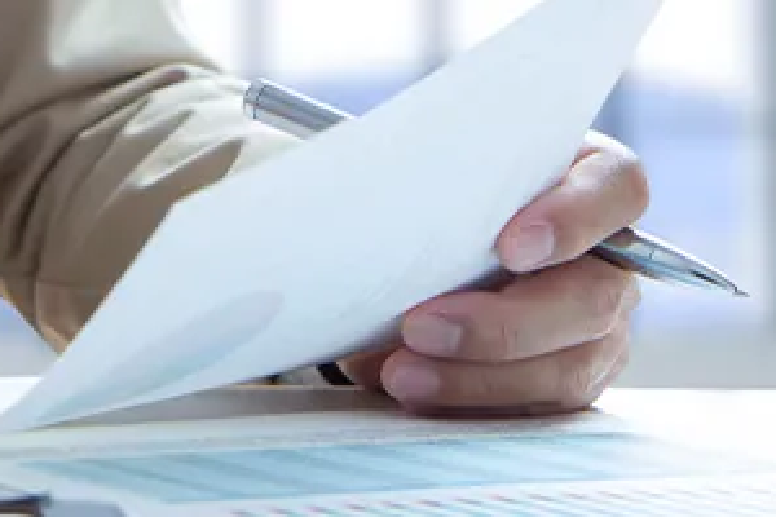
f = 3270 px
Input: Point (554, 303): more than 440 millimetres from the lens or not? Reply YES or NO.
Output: YES
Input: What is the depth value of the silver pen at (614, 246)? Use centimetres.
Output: 81.0 centimetres
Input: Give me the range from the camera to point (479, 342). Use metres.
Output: 0.793 metres
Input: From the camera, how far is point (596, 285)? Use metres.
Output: 0.813 metres
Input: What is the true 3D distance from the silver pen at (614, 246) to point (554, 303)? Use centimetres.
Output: 2.2 centimetres
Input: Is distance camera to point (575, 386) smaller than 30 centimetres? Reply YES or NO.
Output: NO
